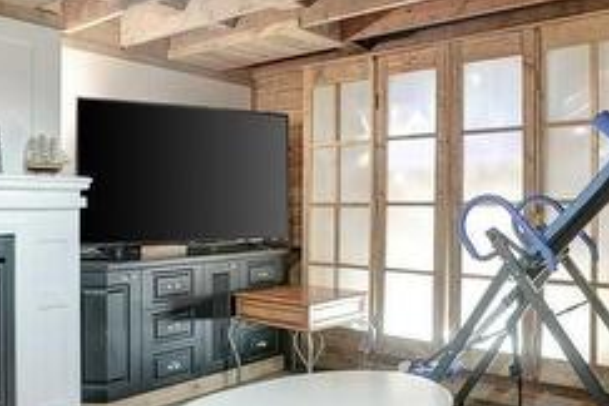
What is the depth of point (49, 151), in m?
2.961
